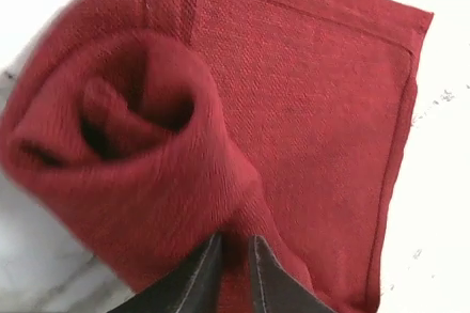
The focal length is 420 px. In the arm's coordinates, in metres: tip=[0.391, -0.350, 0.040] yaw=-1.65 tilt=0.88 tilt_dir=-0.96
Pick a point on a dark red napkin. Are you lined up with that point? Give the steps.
Dark red napkin: at (185, 134)
Going straight down, the gripper lands at: (198, 226)
Gap right in the picture ≈ -0.023 m
Gap up in the picture ≈ 0.045 m
Picture right, in the arm's axes = (cos(yaw), sin(yaw)) = (cos(-1.65), sin(-1.65)) = (-0.079, -0.997)
Picture up, in the arm's axes = (-sin(yaw), cos(yaw)) = (0.997, -0.079)
Move = gap right × picture right + gap up × picture up = -0.023 × (-0.079, -0.997) + 0.045 × (0.997, -0.079) = (0.047, 0.019) m
Target = tip + move = (0.391, -0.350) + (0.047, 0.019) = (0.438, -0.331) m
Distance to move = √(0.047² + 0.019²) = 0.051 m
Lined up (within 0.02 m)? 0.051 ≥ 0.02, so no
